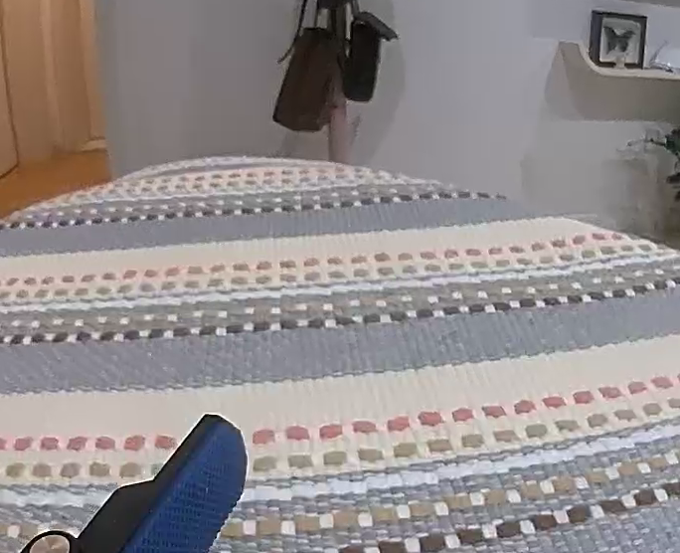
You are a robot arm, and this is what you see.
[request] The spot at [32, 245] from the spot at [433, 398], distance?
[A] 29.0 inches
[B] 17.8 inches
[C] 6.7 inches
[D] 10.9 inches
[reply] [D] 10.9 inches
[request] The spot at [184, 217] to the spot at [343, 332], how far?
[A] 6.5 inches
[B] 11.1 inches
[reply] [A] 6.5 inches
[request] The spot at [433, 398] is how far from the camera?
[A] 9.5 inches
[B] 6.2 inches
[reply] [A] 9.5 inches
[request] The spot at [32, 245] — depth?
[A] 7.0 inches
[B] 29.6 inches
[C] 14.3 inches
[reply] [C] 14.3 inches
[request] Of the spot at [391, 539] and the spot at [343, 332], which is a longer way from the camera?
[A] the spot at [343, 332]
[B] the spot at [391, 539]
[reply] [A] the spot at [343, 332]
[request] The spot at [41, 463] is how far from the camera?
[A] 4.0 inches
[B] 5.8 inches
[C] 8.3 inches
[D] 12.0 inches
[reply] [C] 8.3 inches
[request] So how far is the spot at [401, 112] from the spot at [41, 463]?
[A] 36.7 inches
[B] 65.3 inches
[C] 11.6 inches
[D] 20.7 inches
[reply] [B] 65.3 inches
